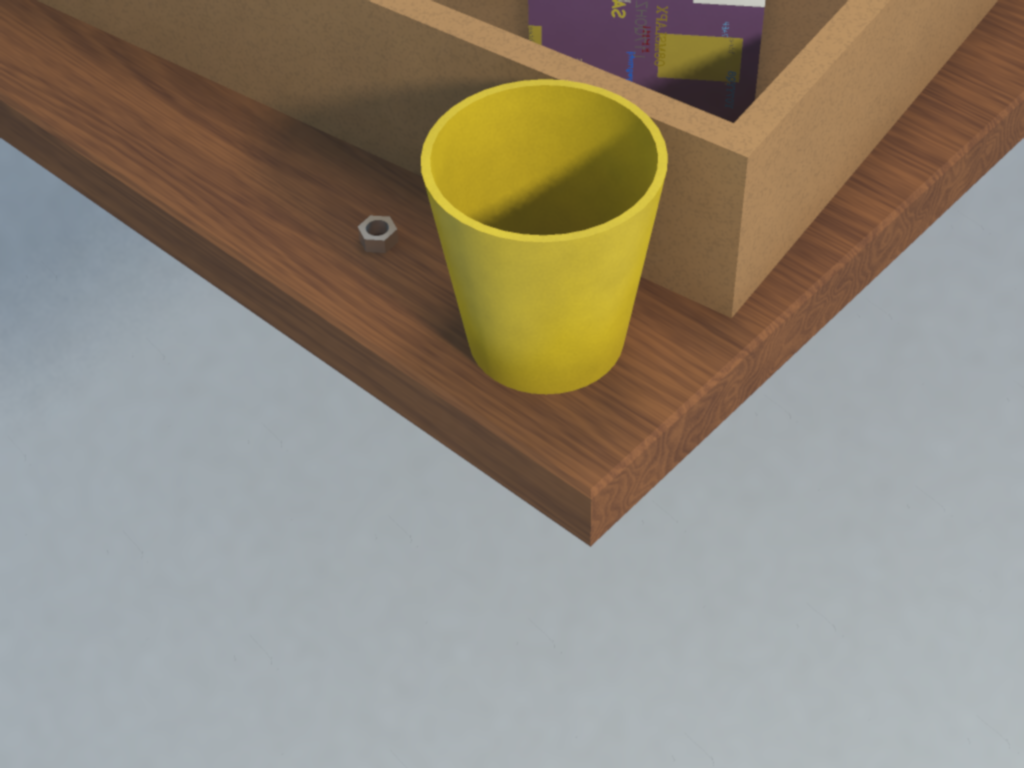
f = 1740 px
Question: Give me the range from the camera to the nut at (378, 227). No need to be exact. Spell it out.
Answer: sixty-five centimetres

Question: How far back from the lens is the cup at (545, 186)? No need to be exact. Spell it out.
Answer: sixty centimetres

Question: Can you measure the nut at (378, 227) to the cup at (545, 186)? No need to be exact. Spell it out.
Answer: eight centimetres

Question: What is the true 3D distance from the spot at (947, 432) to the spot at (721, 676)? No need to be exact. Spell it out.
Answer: thirty-three centimetres

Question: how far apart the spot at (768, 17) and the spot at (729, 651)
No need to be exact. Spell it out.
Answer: seventy-four centimetres

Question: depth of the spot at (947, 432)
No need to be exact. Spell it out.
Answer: one hundred fifty-one centimetres

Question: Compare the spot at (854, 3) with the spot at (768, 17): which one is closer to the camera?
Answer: the spot at (854, 3)

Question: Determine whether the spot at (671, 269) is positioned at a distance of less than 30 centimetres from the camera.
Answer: nope

